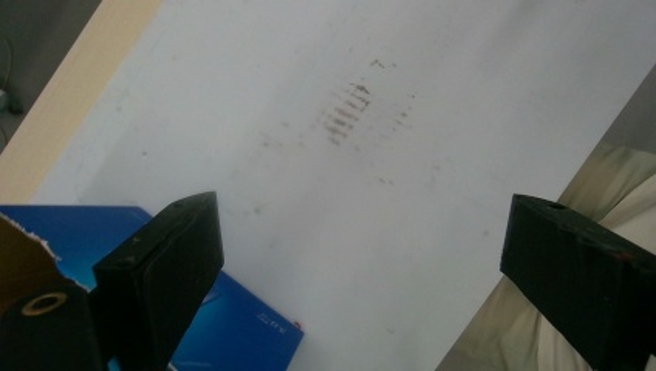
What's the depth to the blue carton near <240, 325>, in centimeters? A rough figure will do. Approximately 31 centimeters.
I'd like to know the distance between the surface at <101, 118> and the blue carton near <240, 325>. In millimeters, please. Approximately 310 millimeters.
